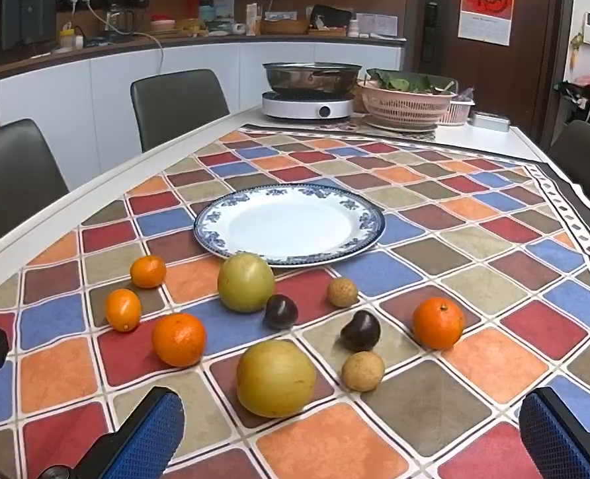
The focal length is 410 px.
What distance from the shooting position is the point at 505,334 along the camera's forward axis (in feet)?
0.996

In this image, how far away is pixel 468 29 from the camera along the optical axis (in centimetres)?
210.6

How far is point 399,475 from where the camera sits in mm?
198

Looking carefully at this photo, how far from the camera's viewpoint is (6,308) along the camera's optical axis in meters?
0.336

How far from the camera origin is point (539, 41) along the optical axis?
198.1 centimetres

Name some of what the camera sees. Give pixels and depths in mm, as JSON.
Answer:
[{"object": "plate", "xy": [214, 226], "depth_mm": 463}]

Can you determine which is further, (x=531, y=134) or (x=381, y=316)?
(x=531, y=134)

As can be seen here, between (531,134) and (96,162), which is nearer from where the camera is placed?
(96,162)

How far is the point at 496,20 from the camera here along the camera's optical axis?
2024mm

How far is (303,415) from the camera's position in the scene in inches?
9.49

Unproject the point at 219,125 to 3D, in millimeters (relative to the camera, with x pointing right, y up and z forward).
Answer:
(-194, 287, 995)

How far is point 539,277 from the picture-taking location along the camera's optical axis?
38.2cm

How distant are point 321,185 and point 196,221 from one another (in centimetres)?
18.5

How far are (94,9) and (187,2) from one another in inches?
33.37

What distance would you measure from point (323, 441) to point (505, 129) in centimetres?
116.0

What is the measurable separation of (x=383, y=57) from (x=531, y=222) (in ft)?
5.664

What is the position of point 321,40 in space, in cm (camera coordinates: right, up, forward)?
(11.0, 106.3, 199.5)
